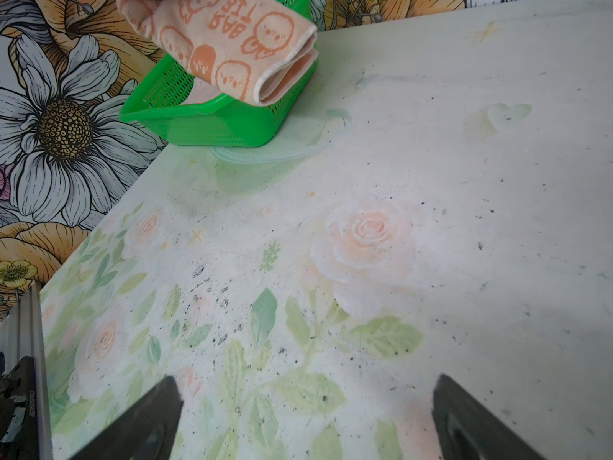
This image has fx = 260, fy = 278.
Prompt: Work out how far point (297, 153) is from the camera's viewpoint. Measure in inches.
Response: 13.9 inches

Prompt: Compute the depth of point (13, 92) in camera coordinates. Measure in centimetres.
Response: 44.6 centimetres

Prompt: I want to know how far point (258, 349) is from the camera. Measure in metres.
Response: 0.230 metres

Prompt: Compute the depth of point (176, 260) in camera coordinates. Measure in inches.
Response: 13.9 inches

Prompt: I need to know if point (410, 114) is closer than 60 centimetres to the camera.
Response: yes

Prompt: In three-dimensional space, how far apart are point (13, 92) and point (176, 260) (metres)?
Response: 0.419 metres

